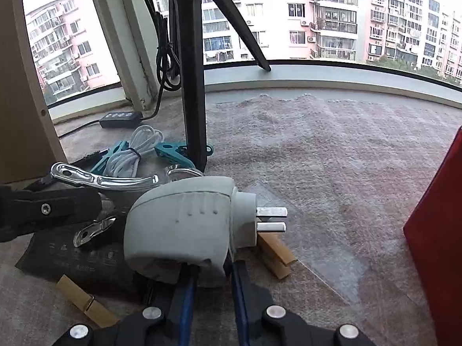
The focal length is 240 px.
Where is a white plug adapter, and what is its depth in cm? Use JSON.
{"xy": [194, 220], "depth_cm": 10.1}
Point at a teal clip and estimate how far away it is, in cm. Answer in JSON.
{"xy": [174, 151], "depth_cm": 20.3}
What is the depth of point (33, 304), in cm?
13.9
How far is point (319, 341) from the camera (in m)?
0.06
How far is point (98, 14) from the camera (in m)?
0.20
